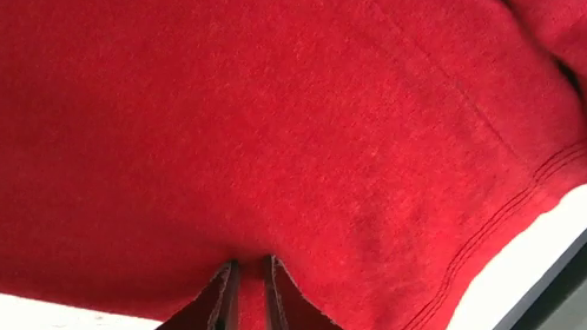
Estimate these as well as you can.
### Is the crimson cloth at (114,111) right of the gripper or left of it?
Left

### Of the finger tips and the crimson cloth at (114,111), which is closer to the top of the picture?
The crimson cloth at (114,111)

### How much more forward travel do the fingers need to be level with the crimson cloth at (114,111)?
Approximately 0.8 centimeters

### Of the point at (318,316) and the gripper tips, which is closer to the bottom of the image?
The point at (318,316)

